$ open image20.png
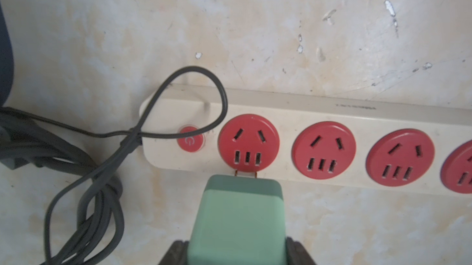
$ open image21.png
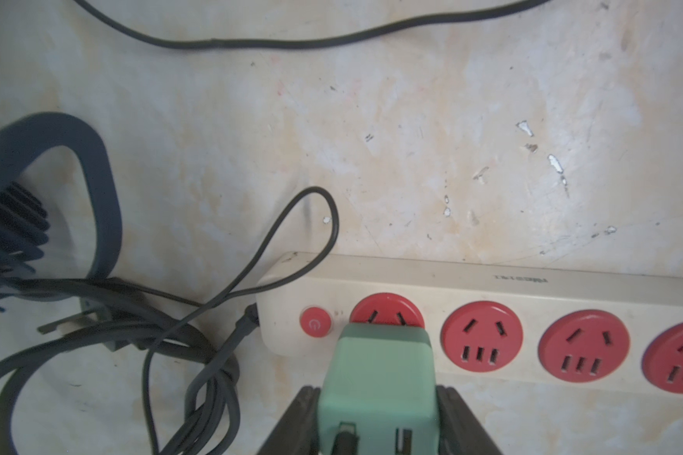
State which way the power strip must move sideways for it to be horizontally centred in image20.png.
Left.
